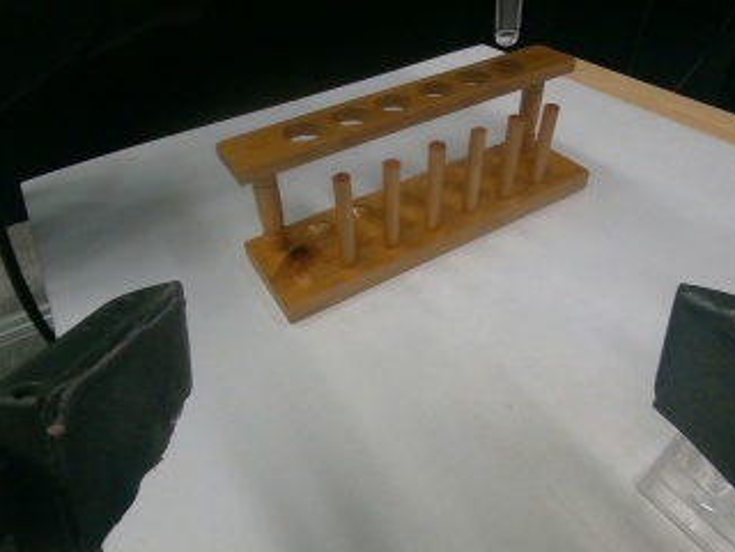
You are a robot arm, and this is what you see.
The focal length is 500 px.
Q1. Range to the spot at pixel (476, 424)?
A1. 9 inches.

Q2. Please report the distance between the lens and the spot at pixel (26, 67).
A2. 11 inches.

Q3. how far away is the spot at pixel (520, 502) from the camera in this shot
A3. 8 inches.

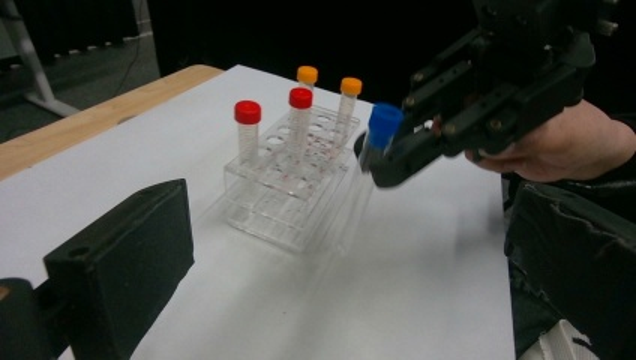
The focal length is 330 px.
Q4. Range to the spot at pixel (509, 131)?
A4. 7 inches.

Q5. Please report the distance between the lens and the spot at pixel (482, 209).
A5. 15 inches.

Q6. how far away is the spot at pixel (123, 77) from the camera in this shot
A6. 75 inches.

